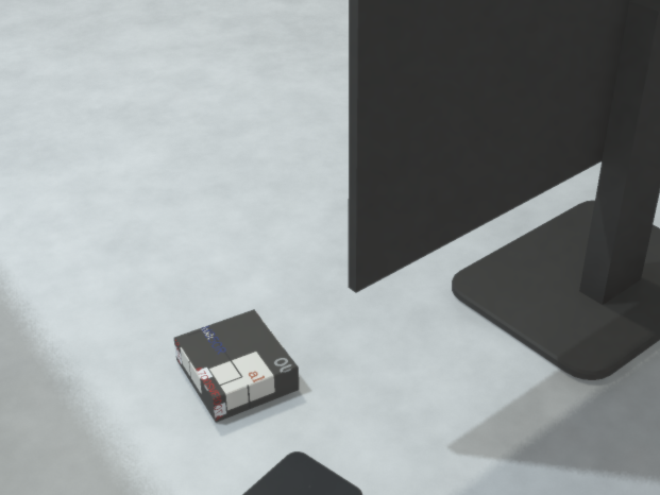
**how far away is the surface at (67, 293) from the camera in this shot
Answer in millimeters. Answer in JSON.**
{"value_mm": 892}

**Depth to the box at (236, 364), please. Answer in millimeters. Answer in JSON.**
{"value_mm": 777}

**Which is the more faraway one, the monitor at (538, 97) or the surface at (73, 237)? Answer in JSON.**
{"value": "surface at (73, 237)"}

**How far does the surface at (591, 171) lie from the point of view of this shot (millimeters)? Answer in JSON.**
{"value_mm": 1051}

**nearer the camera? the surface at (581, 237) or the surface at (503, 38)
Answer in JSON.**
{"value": "surface at (503, 38)"}

